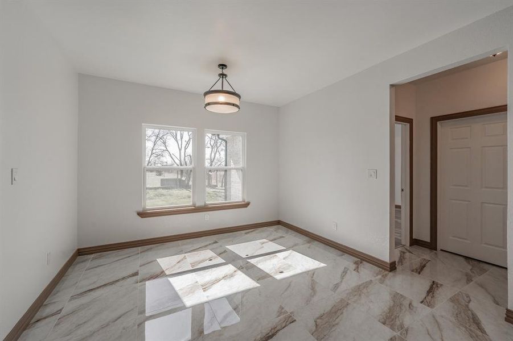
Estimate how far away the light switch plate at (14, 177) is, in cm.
175.0
